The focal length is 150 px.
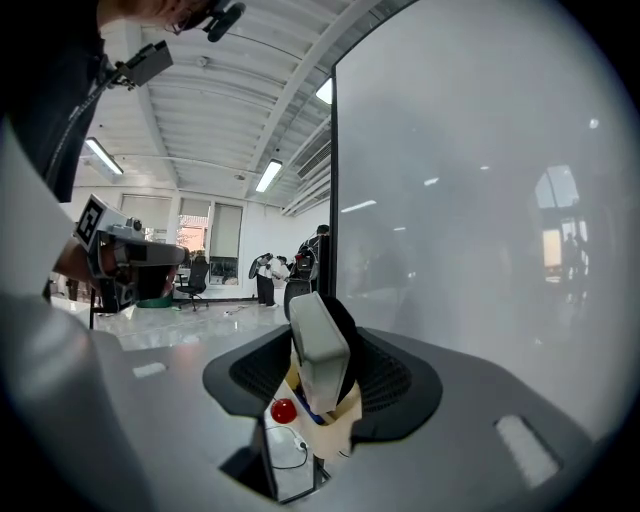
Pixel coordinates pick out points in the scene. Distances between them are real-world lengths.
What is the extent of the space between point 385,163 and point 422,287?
0.549 ft

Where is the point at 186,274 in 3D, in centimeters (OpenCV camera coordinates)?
(-339.2, 53.3, 298.8)

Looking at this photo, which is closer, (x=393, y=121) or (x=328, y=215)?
(x=393, y=121)

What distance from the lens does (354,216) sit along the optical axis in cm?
22.8

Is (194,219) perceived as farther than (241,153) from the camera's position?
Yes

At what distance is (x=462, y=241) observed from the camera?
0.366 feet

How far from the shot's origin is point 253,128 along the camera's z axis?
5.455 ft

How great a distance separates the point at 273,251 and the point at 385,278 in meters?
4.477

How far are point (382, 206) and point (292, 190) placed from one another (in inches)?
150.75

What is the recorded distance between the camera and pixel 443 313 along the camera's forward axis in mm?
122

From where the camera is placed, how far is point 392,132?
0.168 metres

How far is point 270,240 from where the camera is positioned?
14.277 ft

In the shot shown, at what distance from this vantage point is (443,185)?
12.4cm

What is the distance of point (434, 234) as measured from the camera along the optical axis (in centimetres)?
13.4

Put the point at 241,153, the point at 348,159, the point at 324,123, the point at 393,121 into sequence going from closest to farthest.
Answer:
the point at 393,121
the point at 348,159
the point at 324,123
the point at 241,153

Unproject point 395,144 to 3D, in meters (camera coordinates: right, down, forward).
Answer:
(0.099, -0.148, 0.167)

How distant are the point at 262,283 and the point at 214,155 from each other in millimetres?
2856
